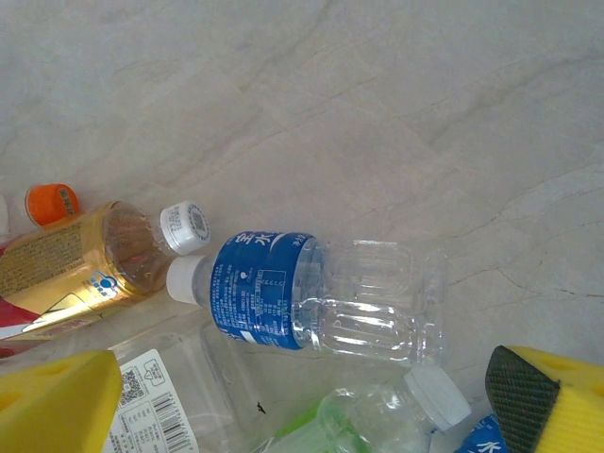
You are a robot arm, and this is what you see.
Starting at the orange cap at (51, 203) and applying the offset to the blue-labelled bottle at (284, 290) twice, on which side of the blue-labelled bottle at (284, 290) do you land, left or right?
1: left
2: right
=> 2
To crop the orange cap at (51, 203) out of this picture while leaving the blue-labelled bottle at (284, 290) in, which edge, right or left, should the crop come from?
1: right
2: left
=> 2
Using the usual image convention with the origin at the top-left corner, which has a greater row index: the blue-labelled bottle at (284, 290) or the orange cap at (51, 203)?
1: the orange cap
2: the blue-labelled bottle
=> 2
